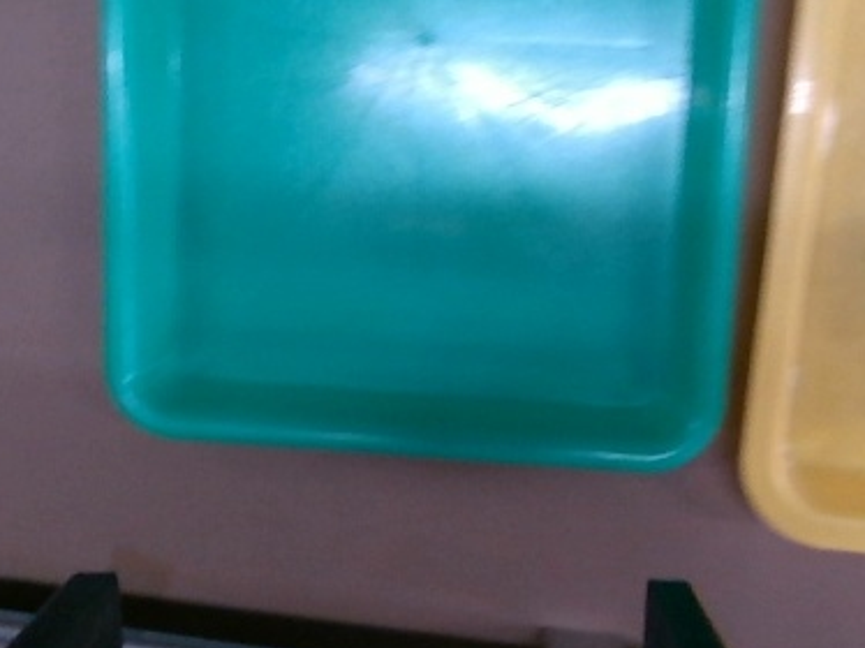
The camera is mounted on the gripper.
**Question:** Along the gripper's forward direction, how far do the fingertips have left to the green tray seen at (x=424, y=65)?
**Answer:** approx. 21.5 cm

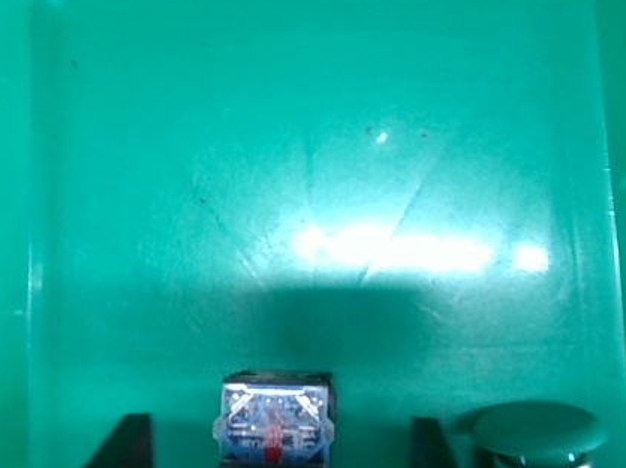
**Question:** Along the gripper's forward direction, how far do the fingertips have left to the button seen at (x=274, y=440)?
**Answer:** approx. 1.4 cm

